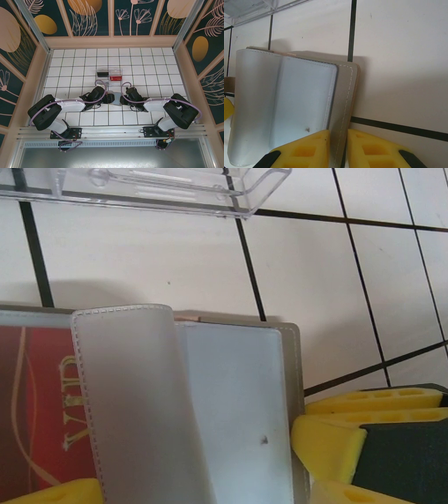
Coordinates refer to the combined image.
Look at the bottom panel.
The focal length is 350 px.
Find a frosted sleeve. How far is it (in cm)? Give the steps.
Pixel: (141, 437)
Edge pixels: (94, 456), (199, 435)
Size in pixels = √((199 - 94)² + (456 - 435)²) = 107 px
Physical size ≈ 3.3 cm
Distance from the camera = focal length × physical size / size in pixels = 350 × 3.3 / 107 = 10.8 cm
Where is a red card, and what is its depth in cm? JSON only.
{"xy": [0, 420], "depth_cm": 9.8}
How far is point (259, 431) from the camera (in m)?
0.151
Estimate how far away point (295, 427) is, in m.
0.160
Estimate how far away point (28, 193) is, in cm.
12.1
